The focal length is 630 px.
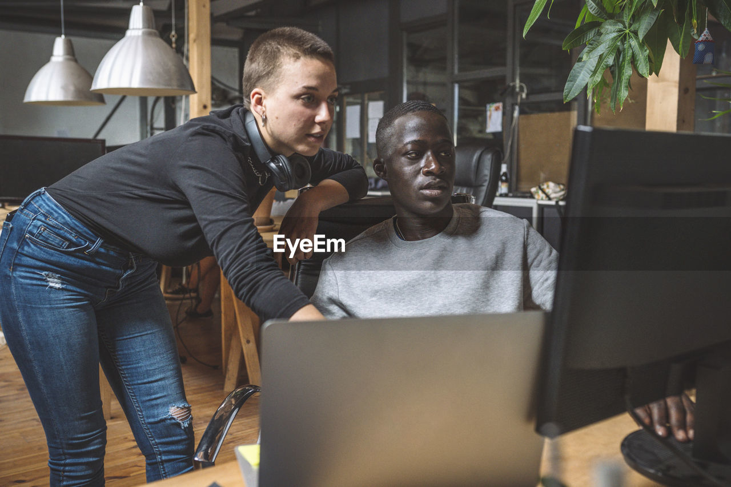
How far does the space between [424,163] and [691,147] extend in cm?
74

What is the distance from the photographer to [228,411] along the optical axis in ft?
3.48

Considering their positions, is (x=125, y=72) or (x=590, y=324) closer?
(x=590, y=324)

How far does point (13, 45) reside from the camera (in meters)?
7.82

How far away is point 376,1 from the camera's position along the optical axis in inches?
289

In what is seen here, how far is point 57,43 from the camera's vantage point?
3.71 metres

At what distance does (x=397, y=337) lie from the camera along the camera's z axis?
54 centimetres

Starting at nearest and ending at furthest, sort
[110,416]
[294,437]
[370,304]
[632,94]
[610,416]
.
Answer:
[294,437]
[610,416]
[370,304]
[110,416]
[632,94]

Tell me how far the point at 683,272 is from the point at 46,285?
111cm

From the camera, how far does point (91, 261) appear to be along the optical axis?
1254 mm

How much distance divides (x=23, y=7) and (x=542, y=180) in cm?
591

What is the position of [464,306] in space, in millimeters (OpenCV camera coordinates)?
(188, 120, 1202)

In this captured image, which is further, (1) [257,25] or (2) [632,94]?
(1) [257,25]

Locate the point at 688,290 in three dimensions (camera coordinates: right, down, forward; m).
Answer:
(0.32, 0.05, 0.63)

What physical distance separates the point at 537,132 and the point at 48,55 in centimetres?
627

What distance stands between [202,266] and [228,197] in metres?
3.19

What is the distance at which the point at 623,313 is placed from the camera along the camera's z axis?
59 centimetres

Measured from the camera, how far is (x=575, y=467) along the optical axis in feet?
2.22

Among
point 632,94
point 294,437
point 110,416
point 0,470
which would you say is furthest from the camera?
point 632,94

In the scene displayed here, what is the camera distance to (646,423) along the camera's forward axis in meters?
0.68

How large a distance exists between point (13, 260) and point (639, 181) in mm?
1165

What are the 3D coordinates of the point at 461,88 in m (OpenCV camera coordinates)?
(0.99, -1.60, 6.49)
